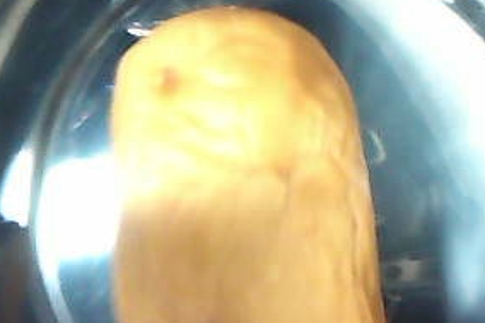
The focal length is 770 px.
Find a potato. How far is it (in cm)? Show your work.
Pixel: (250, 308)
Endpoints: (115, 254), (375, 226)
Size in pixels = sqrt((375 - 115)^2 + (254 - 226)^2) = 262 px
Actual size ≈ 4.6 cm
Depth = focal length * actual size / size in pixels = 770 * 4.6 / 262 = 13.5 cm
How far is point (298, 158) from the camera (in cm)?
13.4
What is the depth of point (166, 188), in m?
0.133
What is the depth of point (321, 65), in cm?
14.6
